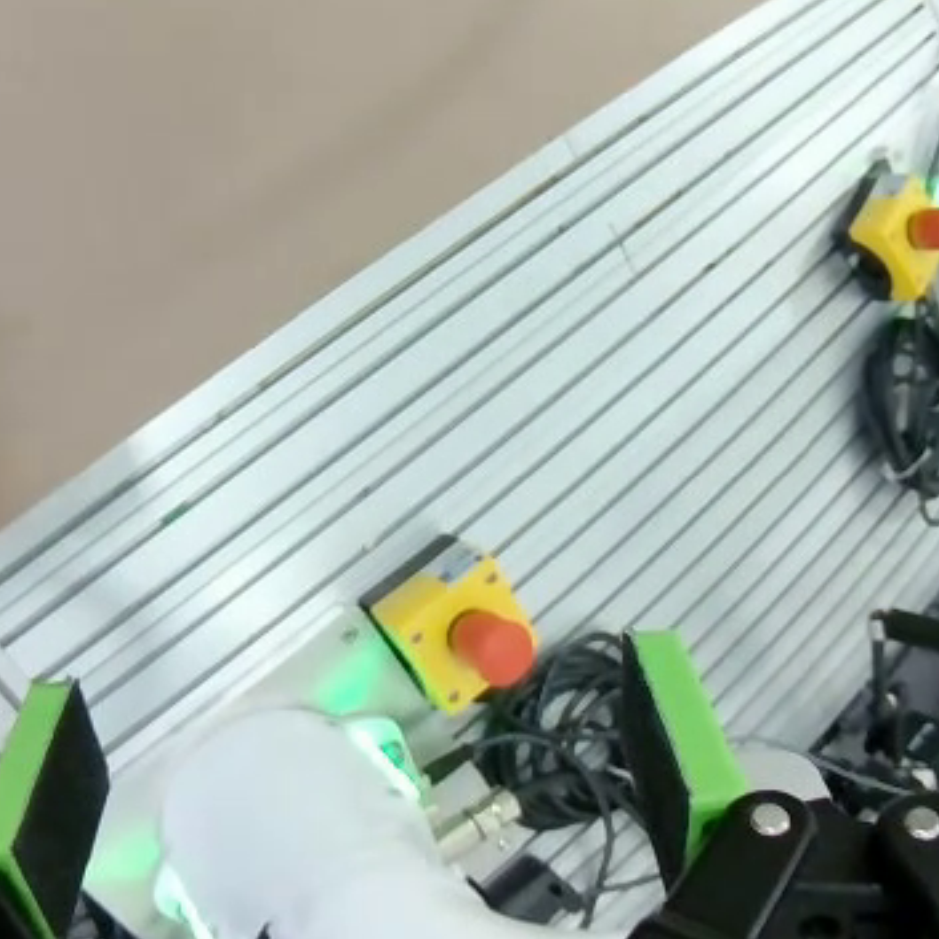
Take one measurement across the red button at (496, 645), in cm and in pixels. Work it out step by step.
Real size ≈ 5.1 cm
Edge pixels: (461, 614), (527, 672)
Size in the image = √((527 - 461)² + (672 - 614)²) = 88 px
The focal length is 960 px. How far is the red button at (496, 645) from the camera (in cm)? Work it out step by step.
Depth = focal length × real size / size in the image = 960 × 5.1 / 88 = 55.6 cm
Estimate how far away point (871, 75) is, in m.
0.730
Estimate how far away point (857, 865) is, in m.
0.088
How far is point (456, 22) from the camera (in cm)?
42.5
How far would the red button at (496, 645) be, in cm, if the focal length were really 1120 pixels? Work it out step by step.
Depth = focal length × real size / size in the image = 1120 × 5.1 / 88 = 64.9 cm
